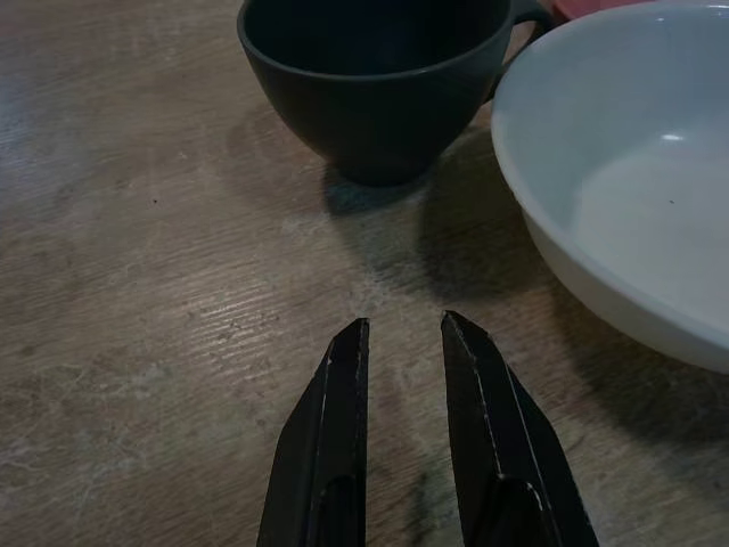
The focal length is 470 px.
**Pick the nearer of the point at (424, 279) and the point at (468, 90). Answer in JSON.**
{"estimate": "point at (468, 90)"}

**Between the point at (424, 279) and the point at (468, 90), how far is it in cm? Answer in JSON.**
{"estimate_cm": 6.3}

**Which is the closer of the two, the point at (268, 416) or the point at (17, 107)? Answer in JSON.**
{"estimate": "point at (268, 416)"}

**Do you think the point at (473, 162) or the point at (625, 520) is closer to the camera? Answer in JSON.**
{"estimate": "point at (625, 520)"}

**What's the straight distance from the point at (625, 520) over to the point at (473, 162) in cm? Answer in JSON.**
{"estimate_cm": 13.9}

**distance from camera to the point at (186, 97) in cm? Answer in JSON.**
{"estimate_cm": 23.9}

